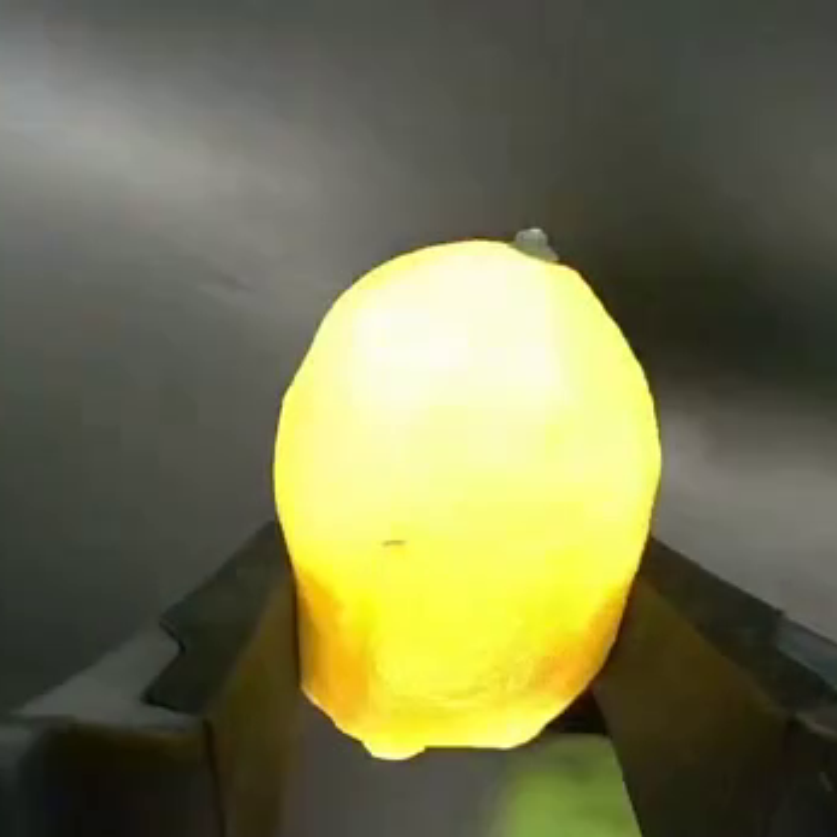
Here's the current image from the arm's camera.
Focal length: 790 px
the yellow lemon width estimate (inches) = 1.8
